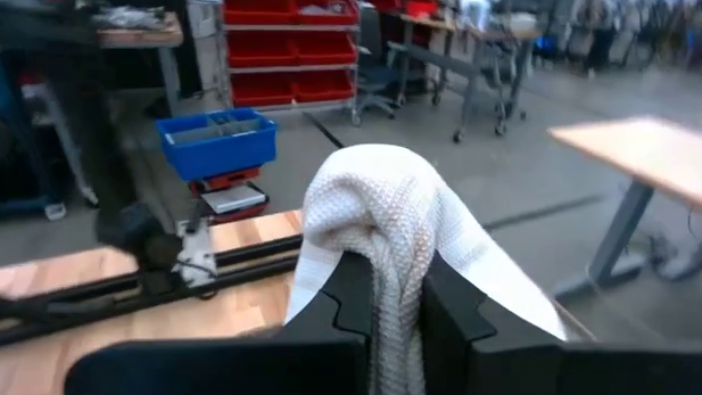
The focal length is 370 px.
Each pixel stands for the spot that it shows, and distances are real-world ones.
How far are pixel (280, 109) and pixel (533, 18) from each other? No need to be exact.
~2.2 meters
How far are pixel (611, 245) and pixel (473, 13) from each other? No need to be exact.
~1.8 meters
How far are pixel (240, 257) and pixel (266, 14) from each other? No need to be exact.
~2.5 meters
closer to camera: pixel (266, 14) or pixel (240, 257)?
pixel (240, 257)
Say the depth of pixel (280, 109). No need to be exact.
~3.4 meters
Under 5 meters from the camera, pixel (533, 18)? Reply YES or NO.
YES
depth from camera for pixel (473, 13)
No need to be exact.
~2.6 meters
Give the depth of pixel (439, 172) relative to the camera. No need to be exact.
~2.6 meters
